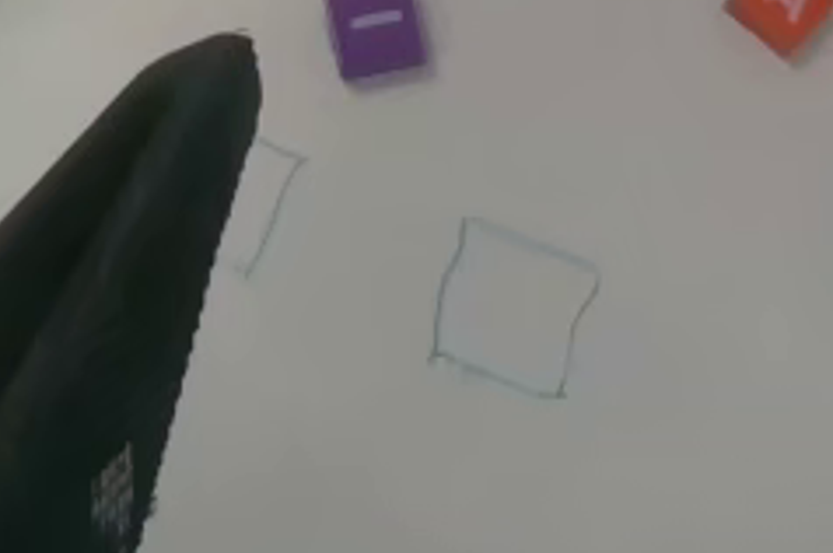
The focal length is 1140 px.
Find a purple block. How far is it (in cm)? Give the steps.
Location: (372, 8)
Edges: (334, 35), (417, 18)
Size in the image = √((417 − 334)² + (35 − 18)²) = 85 px
Physical size ≈ 2.8 cm
Depth = focal length × physical size / size in the image = 1140 × 2.8 / 85 = 37.6 cm
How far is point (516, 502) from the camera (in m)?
0.372
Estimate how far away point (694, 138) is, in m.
0.412
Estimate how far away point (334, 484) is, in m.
0.365
